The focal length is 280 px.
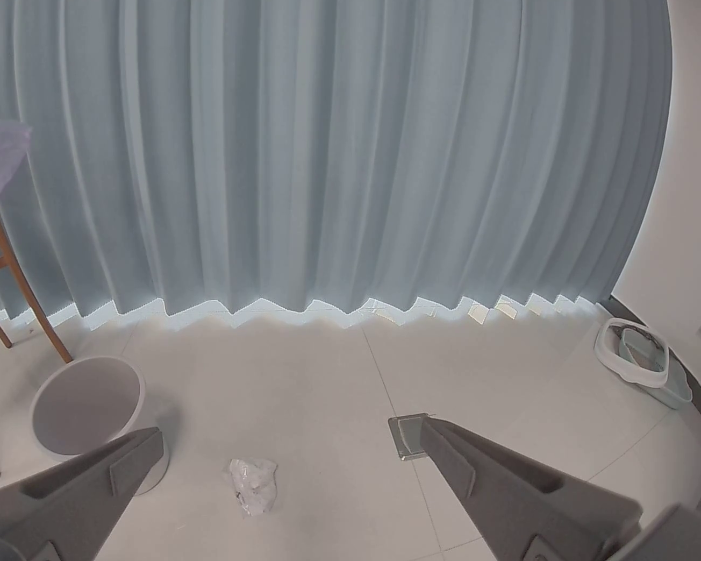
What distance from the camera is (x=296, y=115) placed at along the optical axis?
24.21 inches

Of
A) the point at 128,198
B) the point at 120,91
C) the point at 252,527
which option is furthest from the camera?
the point at 128,198

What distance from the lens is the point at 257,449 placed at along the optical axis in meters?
0.53

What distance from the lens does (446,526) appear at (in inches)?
17.01

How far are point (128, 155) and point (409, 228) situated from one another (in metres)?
0.87

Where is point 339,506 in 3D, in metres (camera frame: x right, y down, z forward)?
(-0.004, 0.440, 0.452)

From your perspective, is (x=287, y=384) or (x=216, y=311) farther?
(x=216, y=311)

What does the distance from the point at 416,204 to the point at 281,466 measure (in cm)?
77.2

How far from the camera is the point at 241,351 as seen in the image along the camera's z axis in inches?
29.90

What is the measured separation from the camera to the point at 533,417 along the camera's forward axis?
668 millimetres

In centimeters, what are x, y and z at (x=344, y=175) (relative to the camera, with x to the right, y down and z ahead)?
(-1.1, -29.0, 75.1)

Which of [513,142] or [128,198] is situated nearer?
[128,198]

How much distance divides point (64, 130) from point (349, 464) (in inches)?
45.59

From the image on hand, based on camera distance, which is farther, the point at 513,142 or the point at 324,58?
the point at 513,142

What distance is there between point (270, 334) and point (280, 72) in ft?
2.42

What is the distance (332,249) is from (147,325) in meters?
0.68

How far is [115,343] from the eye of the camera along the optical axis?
67.9 cm

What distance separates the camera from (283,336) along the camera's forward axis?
0.84m

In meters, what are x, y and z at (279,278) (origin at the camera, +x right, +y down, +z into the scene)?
(-0.229, -0.006, 0.882)

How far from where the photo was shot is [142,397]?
32.9 centimetres

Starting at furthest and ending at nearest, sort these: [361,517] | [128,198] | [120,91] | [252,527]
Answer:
[128,198] → [120,91] → [361,517] → [252,527]

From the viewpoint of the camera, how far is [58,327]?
0.67 metres

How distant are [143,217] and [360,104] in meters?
0.70
